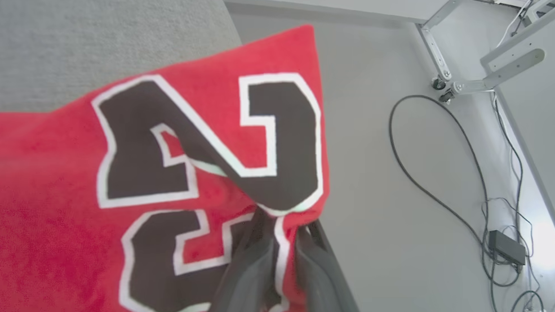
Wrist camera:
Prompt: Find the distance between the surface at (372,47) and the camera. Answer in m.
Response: 0.790

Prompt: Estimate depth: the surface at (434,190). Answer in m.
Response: 0.681

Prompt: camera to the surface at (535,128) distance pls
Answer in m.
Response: 0.792

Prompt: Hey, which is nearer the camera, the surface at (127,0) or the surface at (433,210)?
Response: surface at (127,0)

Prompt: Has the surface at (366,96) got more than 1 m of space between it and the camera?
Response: No.

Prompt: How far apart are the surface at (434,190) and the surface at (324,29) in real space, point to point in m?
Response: 0.500

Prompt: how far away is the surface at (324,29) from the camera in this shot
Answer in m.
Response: 0.749

